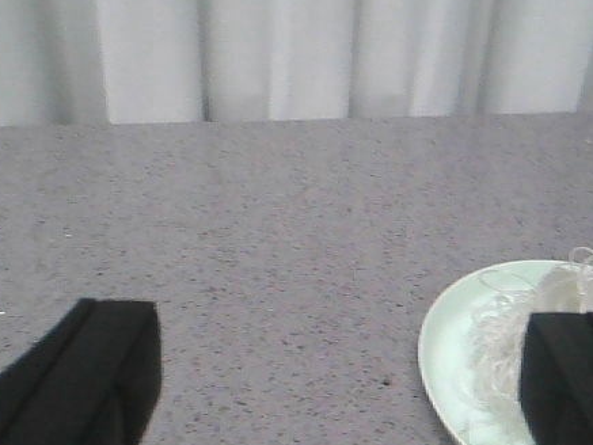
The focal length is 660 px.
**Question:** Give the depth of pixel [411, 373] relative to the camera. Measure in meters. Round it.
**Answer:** 0.39 meters

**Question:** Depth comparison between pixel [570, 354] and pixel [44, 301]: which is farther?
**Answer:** Pixel [44, 301]

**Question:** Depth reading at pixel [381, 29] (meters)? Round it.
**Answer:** 0.65 meters

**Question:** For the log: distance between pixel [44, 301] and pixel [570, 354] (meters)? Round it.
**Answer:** 0.42 meters

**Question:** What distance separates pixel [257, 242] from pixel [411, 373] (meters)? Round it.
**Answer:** 0.16 meters

